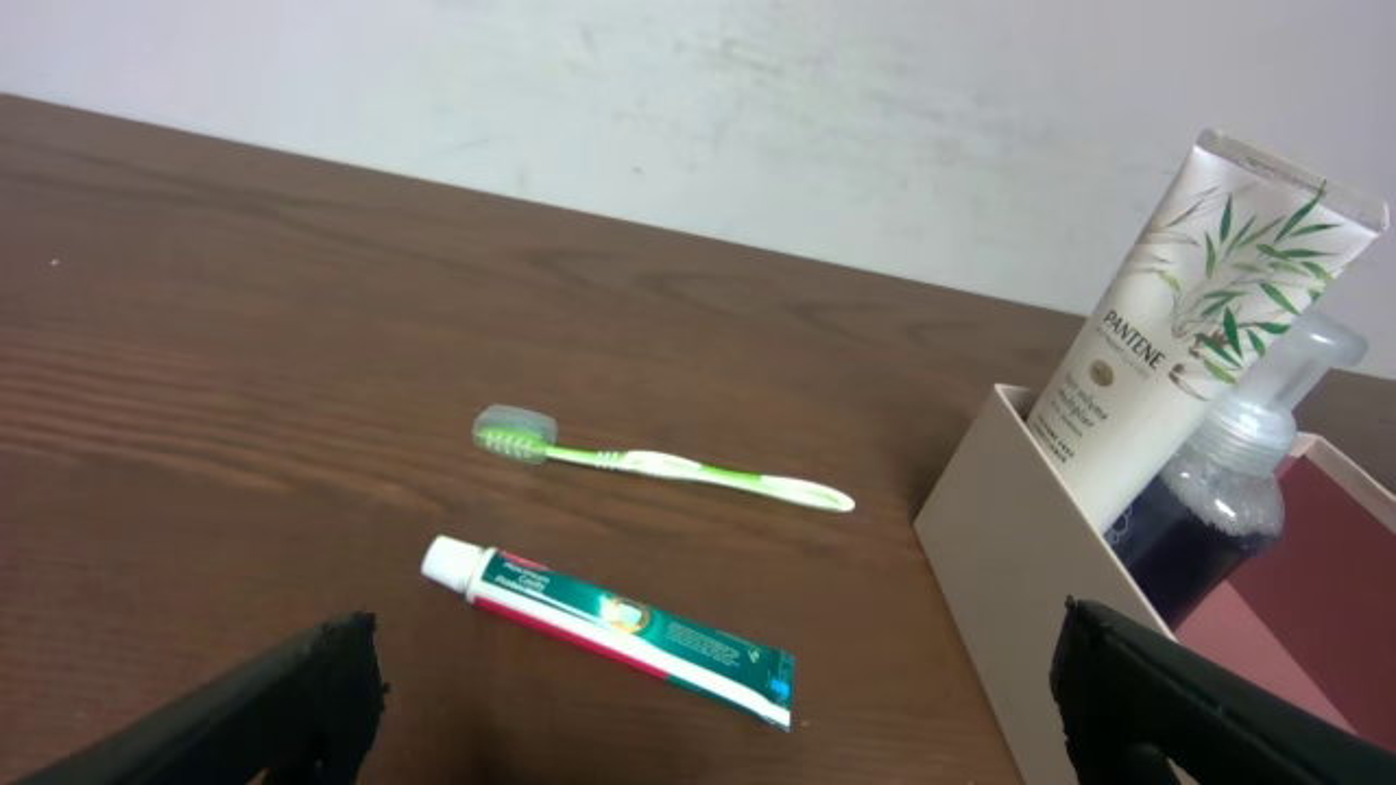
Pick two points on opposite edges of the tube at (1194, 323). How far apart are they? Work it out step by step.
Real size ≈ 5.5 cm
Edge pixels: (1127, 260), (1245, 370)
Size in the image = √((1245 - 1127)² + (370 - 260)²) = 161 px
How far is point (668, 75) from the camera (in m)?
0.522
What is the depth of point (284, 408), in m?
0.327
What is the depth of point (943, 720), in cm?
27.6
